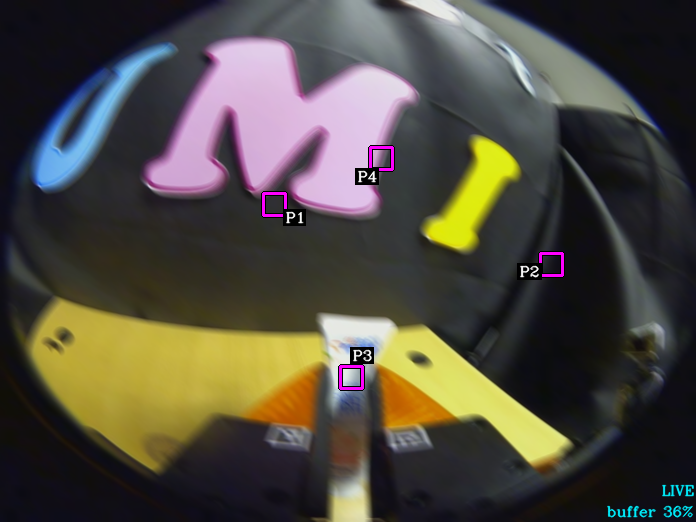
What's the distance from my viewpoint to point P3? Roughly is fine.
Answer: 12 cm
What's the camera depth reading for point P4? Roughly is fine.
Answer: 35 cm
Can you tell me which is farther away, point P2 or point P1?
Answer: Point P2
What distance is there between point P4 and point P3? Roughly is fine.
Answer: 36 cm
